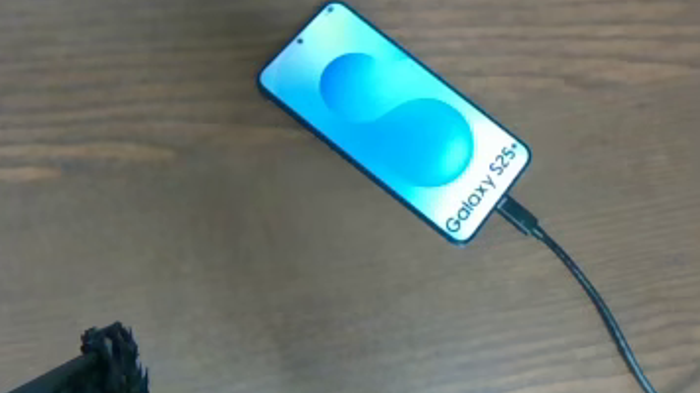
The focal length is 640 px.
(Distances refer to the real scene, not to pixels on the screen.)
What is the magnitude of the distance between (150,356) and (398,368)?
0.417 ft

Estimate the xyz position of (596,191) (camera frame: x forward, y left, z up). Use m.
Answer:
(0.376, -0.151, 0.003)

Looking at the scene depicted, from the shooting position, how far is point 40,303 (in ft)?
1.157

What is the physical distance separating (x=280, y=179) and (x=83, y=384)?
0.281m

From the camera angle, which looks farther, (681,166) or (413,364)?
(681,166)

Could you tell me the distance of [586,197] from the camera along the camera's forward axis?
37.5cm

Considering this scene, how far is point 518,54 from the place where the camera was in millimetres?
398

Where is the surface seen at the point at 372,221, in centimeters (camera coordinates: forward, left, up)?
(36.8, -1.4, -1.4)

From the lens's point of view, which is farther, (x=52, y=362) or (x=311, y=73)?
(x=311, y=73)

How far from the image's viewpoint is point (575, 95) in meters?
0.392

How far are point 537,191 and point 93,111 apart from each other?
10.20 inches

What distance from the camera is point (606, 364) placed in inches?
13.81

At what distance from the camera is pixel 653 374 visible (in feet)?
1.148

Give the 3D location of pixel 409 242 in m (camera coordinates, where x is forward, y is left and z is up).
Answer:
(0.366, -0.035, -0.026)

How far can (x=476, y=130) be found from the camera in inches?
14.72

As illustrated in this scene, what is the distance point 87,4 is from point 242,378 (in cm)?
23.5

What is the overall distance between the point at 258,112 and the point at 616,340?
246 millimetres

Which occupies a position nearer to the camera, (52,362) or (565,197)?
(52,362)

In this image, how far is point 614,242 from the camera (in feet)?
1.209

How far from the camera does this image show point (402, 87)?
379 mm

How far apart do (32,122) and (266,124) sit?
4.93 inches
